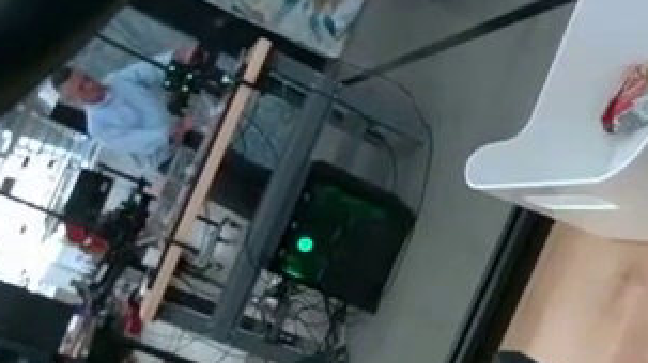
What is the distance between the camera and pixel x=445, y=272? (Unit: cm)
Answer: 241.4
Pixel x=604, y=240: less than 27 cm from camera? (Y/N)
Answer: N.
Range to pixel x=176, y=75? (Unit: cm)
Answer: 330.3
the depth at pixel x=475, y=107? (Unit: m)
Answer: 2.768
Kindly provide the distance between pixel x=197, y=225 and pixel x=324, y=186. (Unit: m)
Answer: 0.564
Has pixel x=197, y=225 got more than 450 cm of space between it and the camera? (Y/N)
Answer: N.
